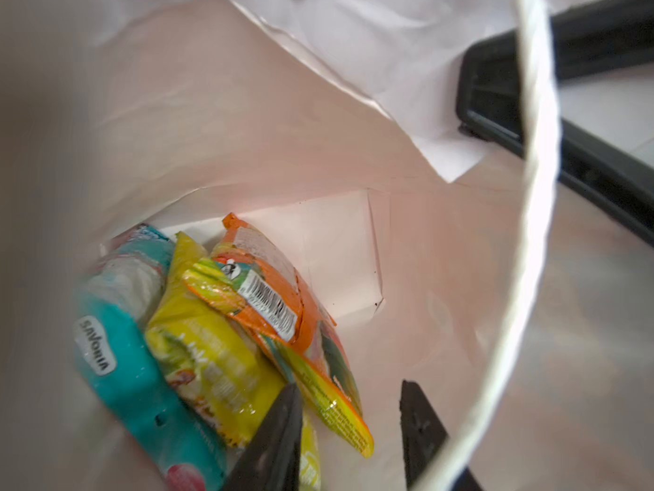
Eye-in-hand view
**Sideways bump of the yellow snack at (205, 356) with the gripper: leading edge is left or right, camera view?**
left

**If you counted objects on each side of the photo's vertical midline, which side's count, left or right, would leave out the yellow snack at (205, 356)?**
right

